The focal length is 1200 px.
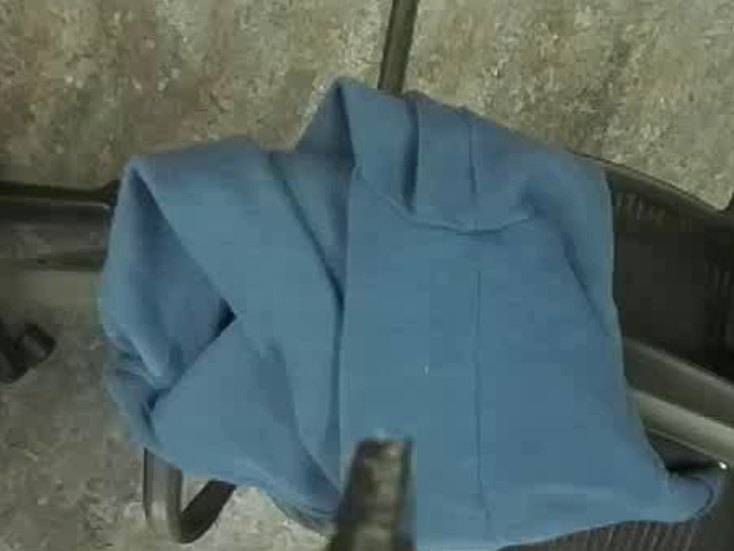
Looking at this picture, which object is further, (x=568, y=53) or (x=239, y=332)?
(x=568, y=53)

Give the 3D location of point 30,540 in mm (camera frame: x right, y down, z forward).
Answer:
(-555, 443, 2053)

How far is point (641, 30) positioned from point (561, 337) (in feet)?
3.301

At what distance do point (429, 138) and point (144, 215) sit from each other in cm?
12.6

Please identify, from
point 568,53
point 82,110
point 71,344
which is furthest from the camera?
point 71,344

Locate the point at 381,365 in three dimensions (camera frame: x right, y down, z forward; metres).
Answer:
(0.006, 0.035, 0.462)

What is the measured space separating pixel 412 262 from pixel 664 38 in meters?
1.018

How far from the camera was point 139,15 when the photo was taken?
1582mm

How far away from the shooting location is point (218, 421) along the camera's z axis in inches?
20.86

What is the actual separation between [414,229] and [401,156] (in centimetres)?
3.2

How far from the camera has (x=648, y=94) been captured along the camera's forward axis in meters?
1.413

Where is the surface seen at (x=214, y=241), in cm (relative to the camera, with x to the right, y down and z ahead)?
(-5.7, -1.3, 47.2)

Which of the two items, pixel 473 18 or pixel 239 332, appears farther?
pixel 473 18

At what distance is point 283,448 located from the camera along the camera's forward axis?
0.512m

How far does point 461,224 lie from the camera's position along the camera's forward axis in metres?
0.456

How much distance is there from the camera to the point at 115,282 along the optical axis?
530 millimetres

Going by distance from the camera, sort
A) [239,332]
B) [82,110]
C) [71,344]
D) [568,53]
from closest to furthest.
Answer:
[239,332]
[568,53]
[82,110]
[71,344]

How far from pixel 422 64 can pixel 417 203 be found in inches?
41.55

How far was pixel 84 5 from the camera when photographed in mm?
1599

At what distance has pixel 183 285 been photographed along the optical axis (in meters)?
0.525

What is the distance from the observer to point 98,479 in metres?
1.949

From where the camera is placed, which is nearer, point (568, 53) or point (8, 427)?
point (568, 53)

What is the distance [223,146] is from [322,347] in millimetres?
90
